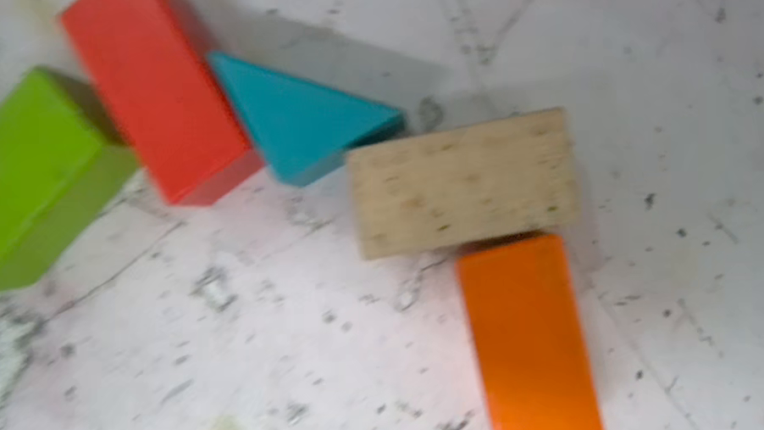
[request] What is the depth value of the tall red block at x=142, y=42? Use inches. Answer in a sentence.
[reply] The range from the camera to the tall red block at x=142, y=42 is 6.2 in.
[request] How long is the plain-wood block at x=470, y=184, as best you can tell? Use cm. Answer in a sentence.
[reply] Taking its longest dimension, the plain-wood block at x=470, y=184 measures about 5.9 cm.
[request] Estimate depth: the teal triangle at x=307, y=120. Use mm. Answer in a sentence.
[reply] From where the picture was taken, the teal triangle at x=307, y=120 is about 156 mm away.
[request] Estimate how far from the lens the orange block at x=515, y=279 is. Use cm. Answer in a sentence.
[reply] Measured from the camera, the orange block at x=515, y=279 is 15.4 cm away.
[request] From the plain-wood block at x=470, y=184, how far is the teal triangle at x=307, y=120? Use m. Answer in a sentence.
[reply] The straight-line distance between the plain-wood block at x=470, y=184 and the teal triangle at x=307, y=120 is 0.047 m.
